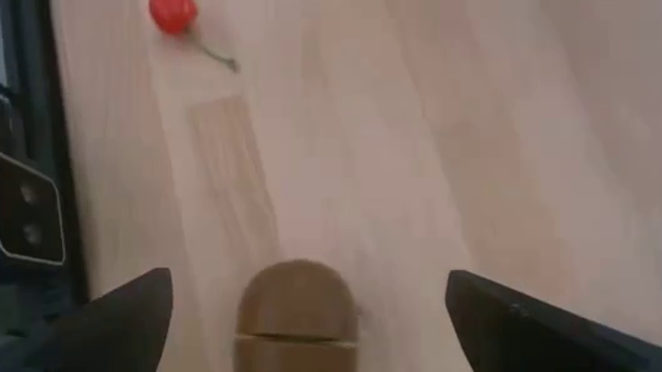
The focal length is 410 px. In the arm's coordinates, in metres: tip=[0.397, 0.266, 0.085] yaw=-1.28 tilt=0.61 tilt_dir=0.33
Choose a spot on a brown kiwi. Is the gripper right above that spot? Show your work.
Brown kiwi: at (296, 341)
Spot straight below the gripper: (310, 301)
Gap right in the picture ≈ -0.006 m
Gap up in the picture ≈ -0.015 m
Picture right, in the arm's axes = (cos(yaw), sin(yaw)) = (cos(-1.28), sin(-1.28)) = (0.287, -0.958)
Picture up, in the arm's axes = (-sin(yaw), cos(yaw)) = (0.958, 0.287)
Move = gap right × picture right + gap up × picture up = -0.006 × (0.287, -0.958) + (-0.015) × (0.958, 0.287) = (-0.016, 0.001) m
New position = tip + move = (0.397, 0.266) + (-0.016, 0.001) = (0.381, 0.267) m
Length of the move = √((-0.016)² + 0.001²) = 0.016 m
Lined up (within 0.02 m)? 0.016 < 0.02, so yes
